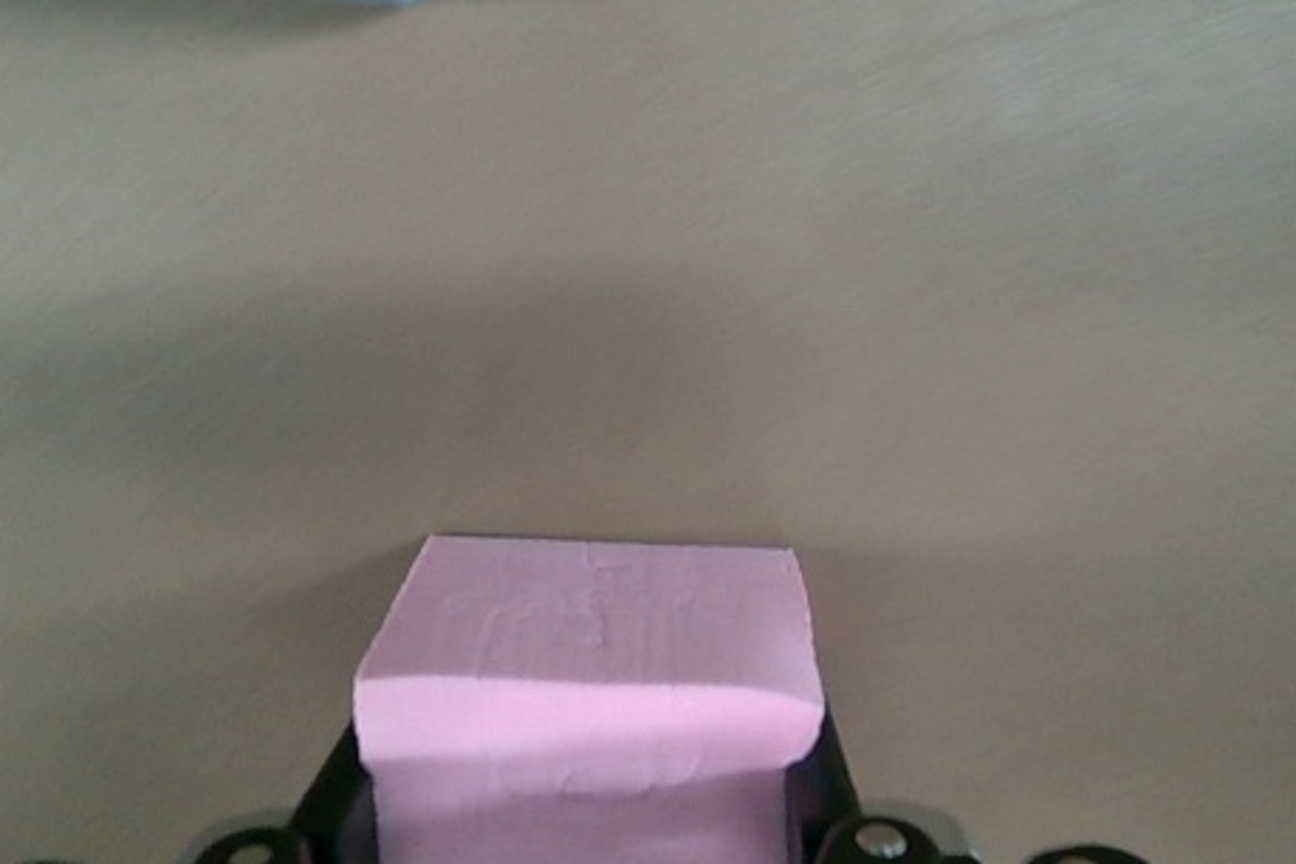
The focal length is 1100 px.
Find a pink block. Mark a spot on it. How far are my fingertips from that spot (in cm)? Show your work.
Where the fingertips would meet: pixel (592, 743), depth ≈ 16.4 cm
Pink block: pixel (585, 715), depth ≈ 12.5 cm
Forward = object depth − fingertip depth = 12.5 − 16.4 = -3.9 cm
Right of the fingertips ≈ 0.2 cm
Down from the fingertips ≈ -1.8 cm
Straight-line distance = √(forward² + right² + down²) = √((-3.9)² + 0.2² + (-1.8)²) = 4.3 cm
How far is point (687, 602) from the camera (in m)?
0.150
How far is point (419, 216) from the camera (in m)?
0.181
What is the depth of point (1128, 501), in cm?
18.7
